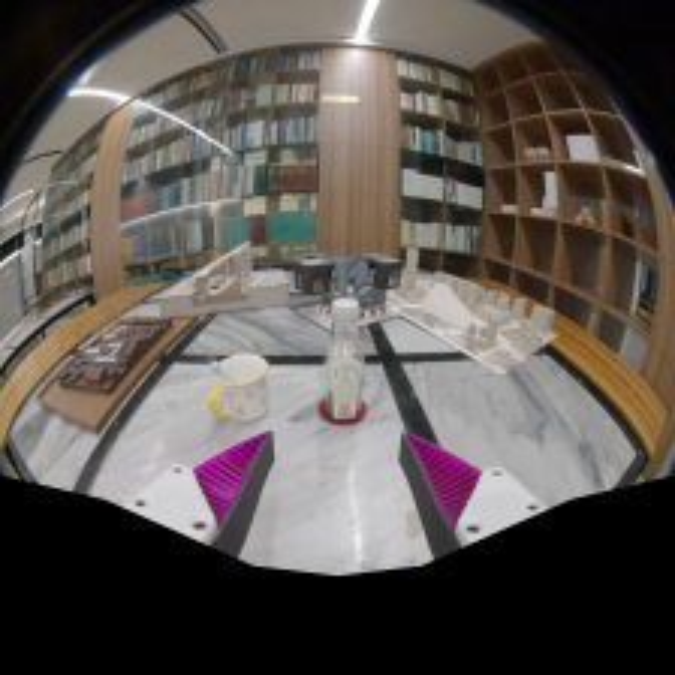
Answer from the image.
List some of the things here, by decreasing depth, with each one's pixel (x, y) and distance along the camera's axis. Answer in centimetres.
wooden cube shelf: [498, 236]; 225.6 cm
wooden cube shelf: [528, 284]; 199.4 cm
bookshelf: [441, 149]; 192.4 cm
wooden cube shelf: [498, 146]; 178.6 cm
wooden cube shelf: [537, 239]; 177.4 cm
white architectural model: [224, 284]; 96.6 cm
white architectural model: [435, 305]; 93.5 cm
black box: [311, 275]; 82.1 cm
black box: [384, 272]; 81.6 cm
clear glass bottle: [345, 378]; 40.8 cm
white mug: [242, 393]; 40.2 cm

